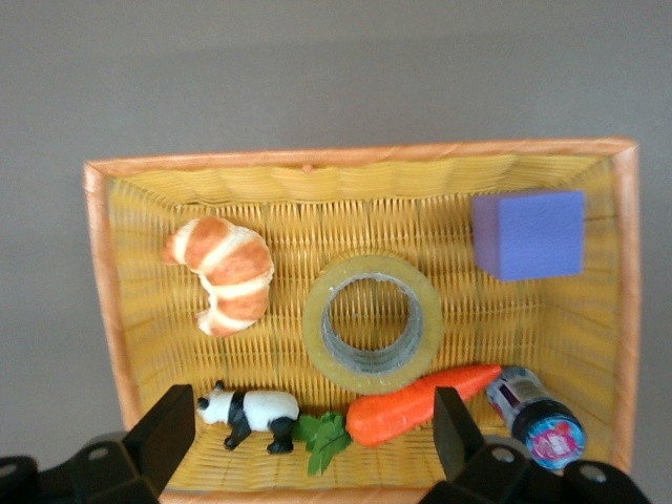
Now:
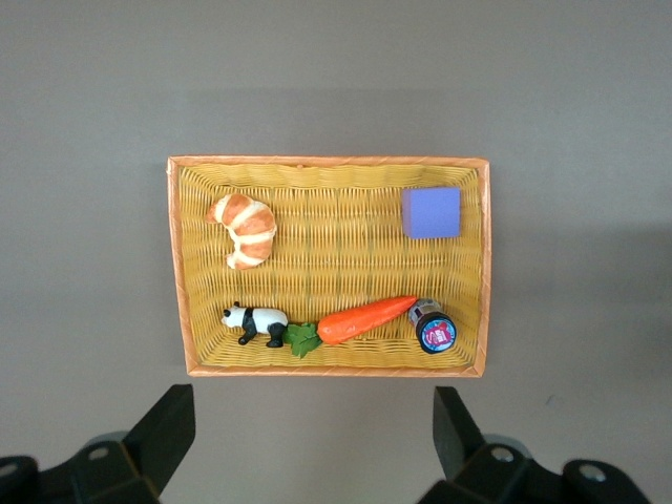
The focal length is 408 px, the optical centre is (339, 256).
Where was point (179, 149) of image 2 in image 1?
[115, 147]
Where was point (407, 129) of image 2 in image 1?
[477, 100]
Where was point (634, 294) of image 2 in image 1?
out of view
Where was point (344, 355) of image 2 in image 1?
[392, 463]
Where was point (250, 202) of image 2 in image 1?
[229, 229]
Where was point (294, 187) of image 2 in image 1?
[299, 201]
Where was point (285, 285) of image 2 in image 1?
[292, 351]
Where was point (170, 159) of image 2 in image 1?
[90, 166]
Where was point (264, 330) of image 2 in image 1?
[262, 427]
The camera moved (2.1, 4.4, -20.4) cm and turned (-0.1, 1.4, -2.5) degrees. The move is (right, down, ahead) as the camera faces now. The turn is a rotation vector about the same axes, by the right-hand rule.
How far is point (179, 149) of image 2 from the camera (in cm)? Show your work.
Match in image 1: (115, 147)
Lens distortion: small
Corrected for the turn = (115, 147) rotated by (0.1, -1.4, 2.5) degrees = (107, 135)
Disparity in x = 107 - 179 = -72 px
Pixels from centre = 107 - 339 = -232 px
Depth = (focal length * move right - pixels from centre * move ahead) / disparity = (408 * 2.1 - (-232) * (-20.4)) / (-72) = (856.8 - 4732.8) / (-72) = -3876 / (-72) = 53.8 cm
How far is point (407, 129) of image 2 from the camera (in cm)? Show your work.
Match in image 1: (477, 100)
Lens distortion: small
Corrected for the turn = (477, 100) rotated by (0.1, -1.4, 2.5) degrees = (473, 106)
Disparity in x = 473 - 407 = 66 px
Pixels from centre = 473 - 339 = 134 px
Depth = (focal length * move right - pixels from centre * move ahead) / disparity = (408 * 2.1 - 134 * (-20.4)) / 66 = (856.8 - (-2733.6)) / 66 = 3590.4 / 66 = 54.4 cm
